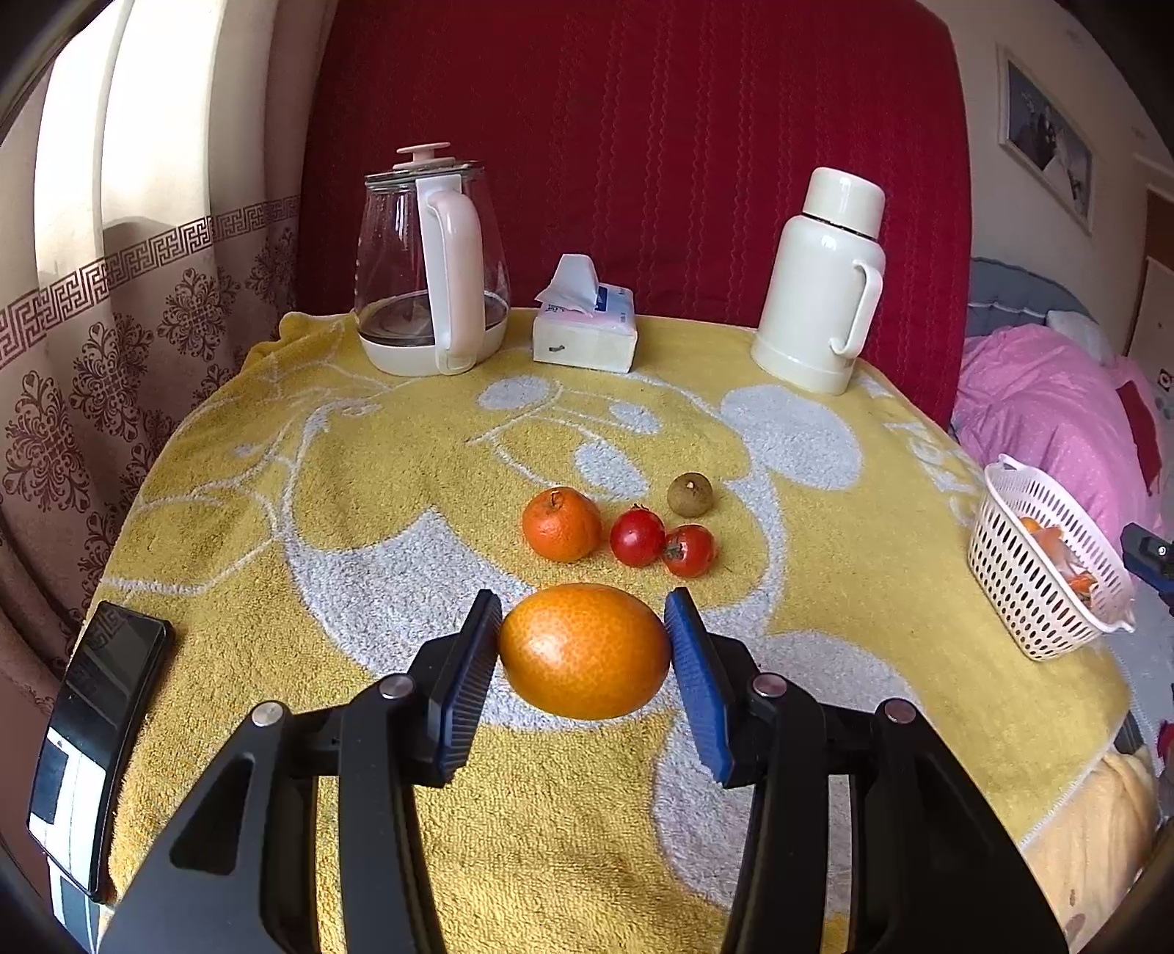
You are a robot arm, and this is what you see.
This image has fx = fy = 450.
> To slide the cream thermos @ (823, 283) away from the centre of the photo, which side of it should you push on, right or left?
left
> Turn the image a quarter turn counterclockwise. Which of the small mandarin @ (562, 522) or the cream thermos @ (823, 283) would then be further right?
the small mandarin
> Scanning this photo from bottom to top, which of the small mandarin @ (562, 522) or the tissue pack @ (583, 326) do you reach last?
the tissue pack
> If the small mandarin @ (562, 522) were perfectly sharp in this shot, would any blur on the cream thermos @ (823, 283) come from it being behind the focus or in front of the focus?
behind the focus
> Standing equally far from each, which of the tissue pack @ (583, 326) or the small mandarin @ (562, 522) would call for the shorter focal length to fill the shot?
the tissue pack
